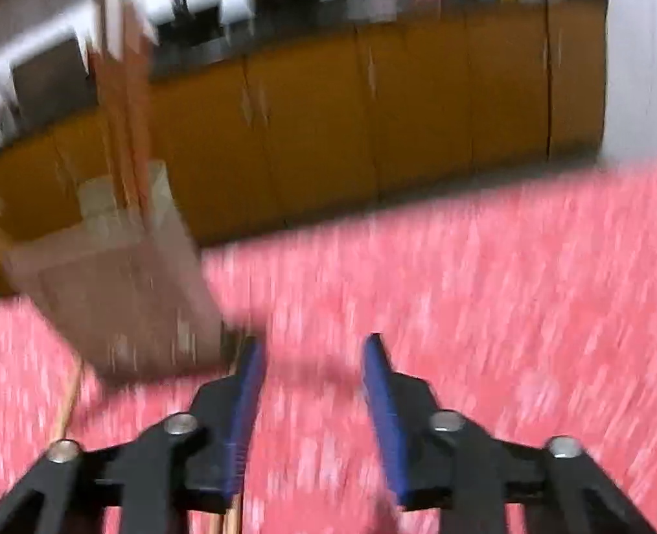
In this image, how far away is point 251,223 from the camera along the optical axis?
4.951 feet

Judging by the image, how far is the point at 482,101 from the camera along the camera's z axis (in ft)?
4.41

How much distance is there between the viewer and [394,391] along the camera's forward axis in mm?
94

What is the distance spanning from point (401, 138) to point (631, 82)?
1.08m

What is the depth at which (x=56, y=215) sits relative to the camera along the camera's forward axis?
4.327 feet

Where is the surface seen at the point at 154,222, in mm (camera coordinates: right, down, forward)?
(-99, -25, 213)

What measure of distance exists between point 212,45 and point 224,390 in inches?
53.58

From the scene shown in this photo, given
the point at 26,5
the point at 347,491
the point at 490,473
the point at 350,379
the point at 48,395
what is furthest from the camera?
the point at 26,5

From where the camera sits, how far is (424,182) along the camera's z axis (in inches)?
59.90

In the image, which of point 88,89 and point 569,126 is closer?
point 88,89

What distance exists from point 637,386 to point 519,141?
1513 mm

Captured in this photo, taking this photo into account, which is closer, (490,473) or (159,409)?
(490,473)

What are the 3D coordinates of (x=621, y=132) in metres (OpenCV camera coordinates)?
(1.333, -0.581, 1.372)

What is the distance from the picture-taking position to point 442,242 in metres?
0.37

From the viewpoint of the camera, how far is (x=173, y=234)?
24.2cm

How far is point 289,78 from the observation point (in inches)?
47.27

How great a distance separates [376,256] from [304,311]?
0.290 ft

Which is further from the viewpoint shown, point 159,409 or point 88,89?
point 88,89

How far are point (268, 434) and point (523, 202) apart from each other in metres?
0.34

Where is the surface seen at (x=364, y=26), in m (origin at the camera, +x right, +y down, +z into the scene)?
(0.124, -0.779, 1.130)

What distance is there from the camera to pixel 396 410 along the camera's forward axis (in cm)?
8.8

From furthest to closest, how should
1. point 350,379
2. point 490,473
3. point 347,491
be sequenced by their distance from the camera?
point 350,379
point 347,491
point 490,473

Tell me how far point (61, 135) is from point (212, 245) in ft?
2.42
